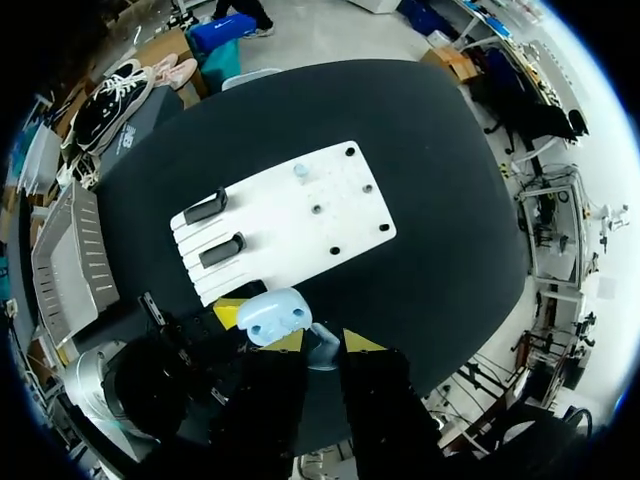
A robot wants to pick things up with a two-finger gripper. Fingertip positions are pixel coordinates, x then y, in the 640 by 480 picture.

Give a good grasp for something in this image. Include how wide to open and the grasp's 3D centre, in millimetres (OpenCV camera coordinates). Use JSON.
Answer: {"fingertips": [[286, 172], [314, 177]], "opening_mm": 38, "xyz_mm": [-32, -102, 267]}

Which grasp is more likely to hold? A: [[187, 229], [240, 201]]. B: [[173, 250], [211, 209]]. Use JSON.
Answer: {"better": "A", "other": "finger_hits_object"}

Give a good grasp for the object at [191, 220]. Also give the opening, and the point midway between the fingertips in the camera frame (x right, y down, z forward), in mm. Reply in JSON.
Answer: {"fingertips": [[205, 196], [216, 224]], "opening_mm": 43, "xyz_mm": [-151, -54, 248]}

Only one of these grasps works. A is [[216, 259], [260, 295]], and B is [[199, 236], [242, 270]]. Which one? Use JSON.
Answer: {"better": "B", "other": "finger_hits_object"}

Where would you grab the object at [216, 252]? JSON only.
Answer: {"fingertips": [[220, 236], [233, 265]]}

